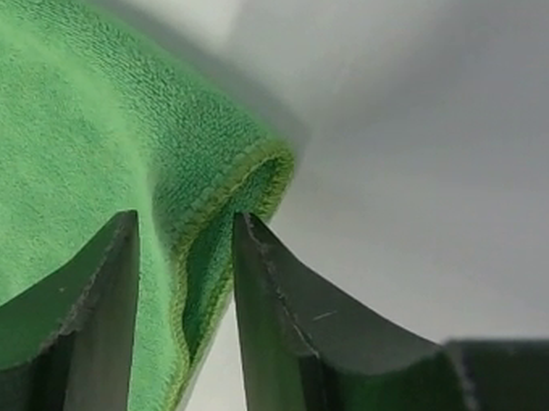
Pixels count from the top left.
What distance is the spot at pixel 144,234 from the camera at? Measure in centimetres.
Around 17.5cm.
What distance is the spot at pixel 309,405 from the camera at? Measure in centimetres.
Around 6.3cm.
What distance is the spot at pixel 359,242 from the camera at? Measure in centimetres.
Around 15.6cm.
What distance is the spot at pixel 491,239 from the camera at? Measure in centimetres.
Around 14.2cm.
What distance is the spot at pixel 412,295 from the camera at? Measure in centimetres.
Around 15.4cm.
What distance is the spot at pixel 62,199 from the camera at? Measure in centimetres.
Around 19.6cm.
